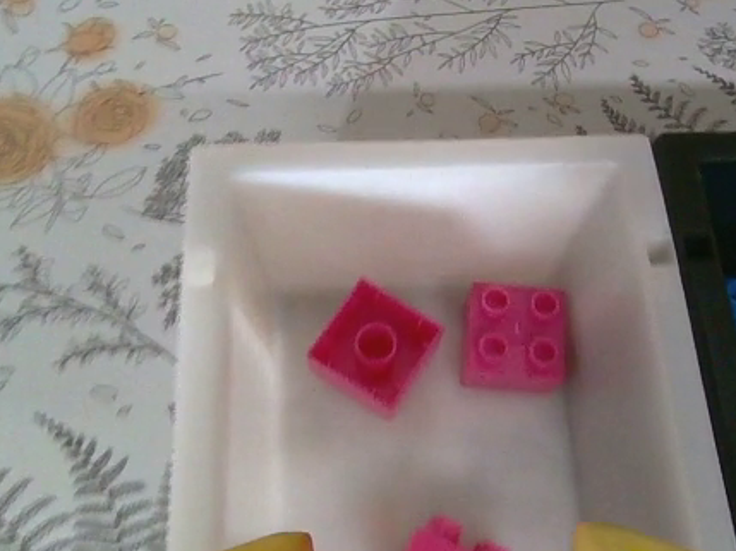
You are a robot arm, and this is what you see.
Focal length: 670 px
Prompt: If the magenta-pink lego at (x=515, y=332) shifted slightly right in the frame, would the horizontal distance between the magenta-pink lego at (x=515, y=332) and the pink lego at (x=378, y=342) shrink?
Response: No

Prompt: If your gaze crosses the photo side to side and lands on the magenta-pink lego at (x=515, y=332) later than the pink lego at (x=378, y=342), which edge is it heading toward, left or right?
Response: Right

